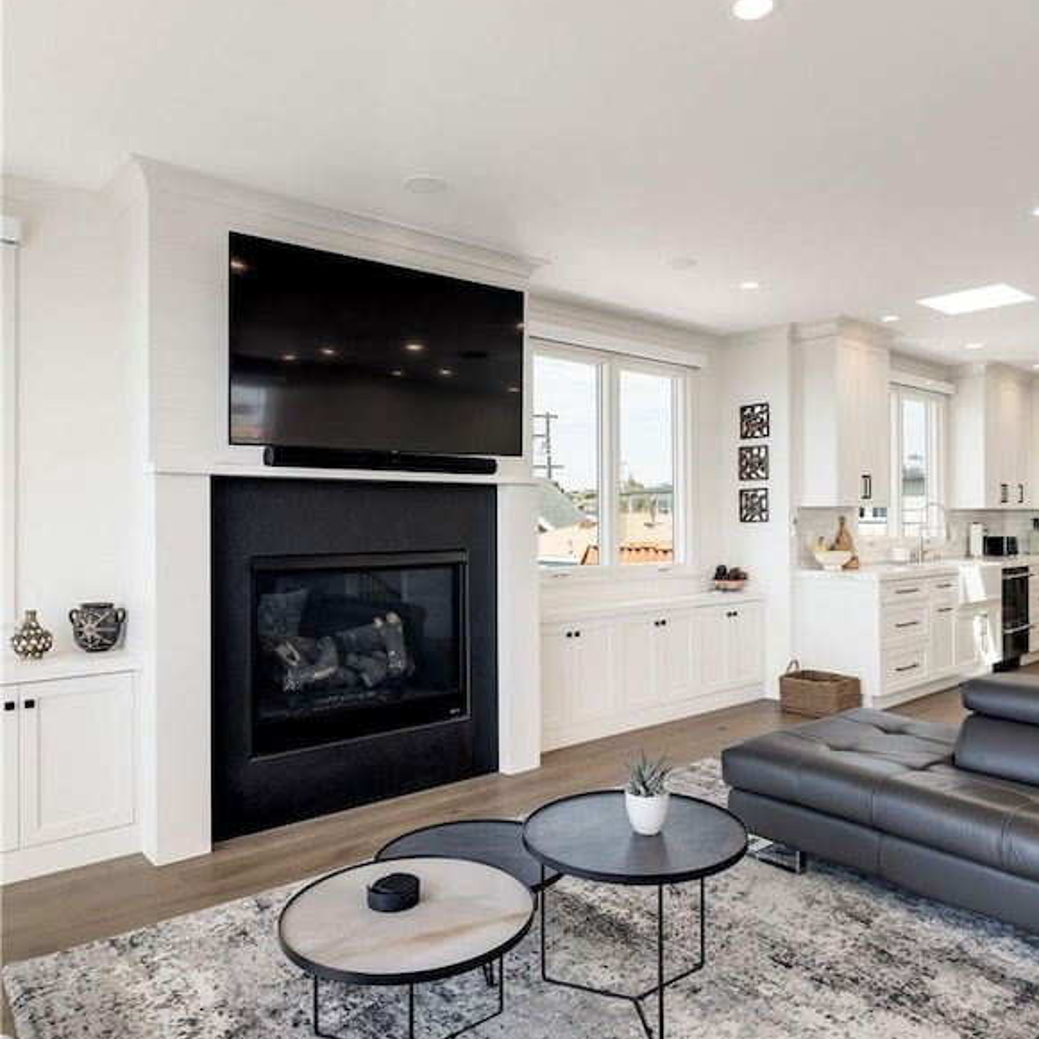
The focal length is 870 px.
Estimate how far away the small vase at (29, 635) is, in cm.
345.7
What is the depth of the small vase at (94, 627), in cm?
357.2
